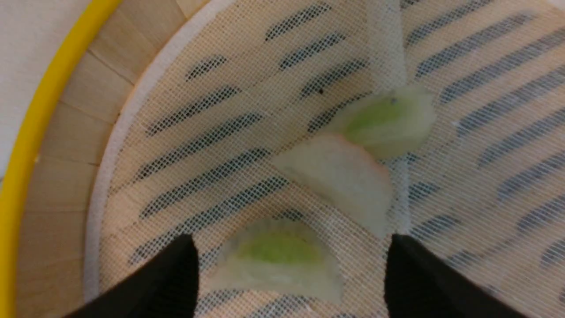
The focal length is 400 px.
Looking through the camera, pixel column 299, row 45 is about 154 mm away.
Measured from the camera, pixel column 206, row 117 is 152 mm away.
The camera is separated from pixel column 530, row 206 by 145 mm.
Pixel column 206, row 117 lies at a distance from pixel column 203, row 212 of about 36 mm.
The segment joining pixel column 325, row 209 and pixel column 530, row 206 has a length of 74 mm.
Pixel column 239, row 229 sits 145 mm from the camera.
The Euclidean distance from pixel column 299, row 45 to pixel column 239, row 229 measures 74 mm.
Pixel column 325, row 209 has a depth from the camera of 145 mm.
